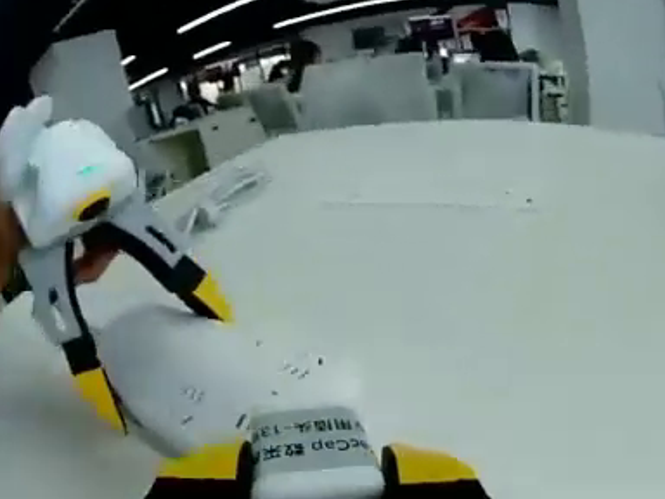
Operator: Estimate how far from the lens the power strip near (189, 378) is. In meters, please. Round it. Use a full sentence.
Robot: The depth of the power strip near (189, 378) is 0.19 m.
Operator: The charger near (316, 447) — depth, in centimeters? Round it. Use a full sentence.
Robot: The charger near (316, 447) sits 9 cm from the camera.
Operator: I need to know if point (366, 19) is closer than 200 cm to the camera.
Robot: No.
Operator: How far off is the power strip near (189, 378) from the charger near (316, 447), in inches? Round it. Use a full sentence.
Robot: Between the charger near (316, 447) and the power strip near (189, 378), the distance is 5 in.
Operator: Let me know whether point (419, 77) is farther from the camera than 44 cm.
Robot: Yes.
